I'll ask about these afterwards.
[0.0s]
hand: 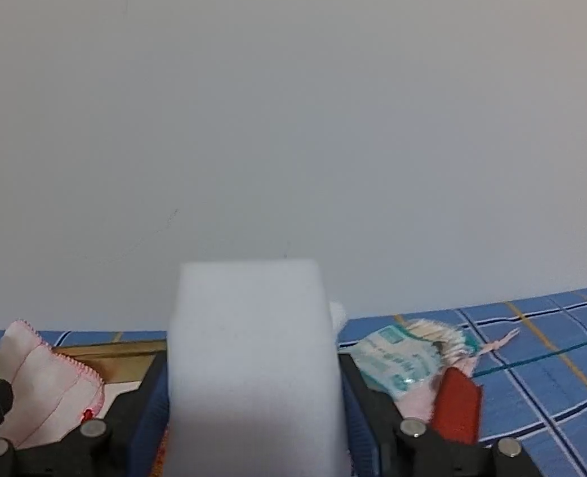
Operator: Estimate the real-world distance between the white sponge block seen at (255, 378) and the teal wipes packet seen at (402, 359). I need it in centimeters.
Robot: about 15.3 cm
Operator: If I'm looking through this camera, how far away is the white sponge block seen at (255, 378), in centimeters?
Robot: about 10.2 cm
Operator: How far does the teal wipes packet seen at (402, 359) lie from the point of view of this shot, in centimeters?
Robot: about 22.1 cm
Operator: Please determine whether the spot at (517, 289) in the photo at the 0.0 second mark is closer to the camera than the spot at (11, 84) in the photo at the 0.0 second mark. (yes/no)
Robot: no
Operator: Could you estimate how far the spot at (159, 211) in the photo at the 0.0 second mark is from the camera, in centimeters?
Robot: about 34.1 cm
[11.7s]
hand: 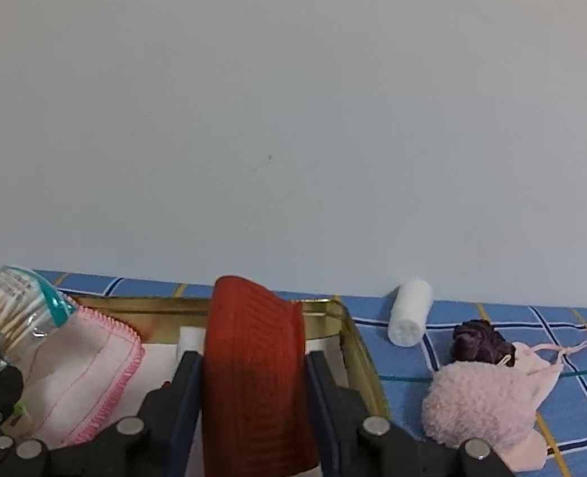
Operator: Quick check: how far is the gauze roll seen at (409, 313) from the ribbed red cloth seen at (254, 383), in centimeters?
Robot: about 20.5 cm
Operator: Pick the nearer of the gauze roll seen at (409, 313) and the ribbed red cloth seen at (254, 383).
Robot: the ribbed red cloth
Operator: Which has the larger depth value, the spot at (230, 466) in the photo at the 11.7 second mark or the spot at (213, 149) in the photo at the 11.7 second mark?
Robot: the spot at (213, 149) in the photo at the 11.7 second mark
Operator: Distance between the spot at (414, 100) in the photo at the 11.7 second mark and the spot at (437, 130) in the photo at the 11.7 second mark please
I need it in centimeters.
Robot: about 3.4 cm
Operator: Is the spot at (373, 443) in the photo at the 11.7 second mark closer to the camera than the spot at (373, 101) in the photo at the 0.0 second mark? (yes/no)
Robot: yes
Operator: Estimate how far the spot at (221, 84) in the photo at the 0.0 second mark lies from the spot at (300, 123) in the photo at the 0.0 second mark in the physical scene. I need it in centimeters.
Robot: about 8.8 cm
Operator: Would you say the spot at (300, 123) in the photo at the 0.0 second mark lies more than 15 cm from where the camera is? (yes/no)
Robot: yes
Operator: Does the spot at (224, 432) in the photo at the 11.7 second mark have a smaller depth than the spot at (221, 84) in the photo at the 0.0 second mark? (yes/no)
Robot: yes
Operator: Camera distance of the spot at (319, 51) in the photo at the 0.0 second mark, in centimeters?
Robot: about 30.9 cm
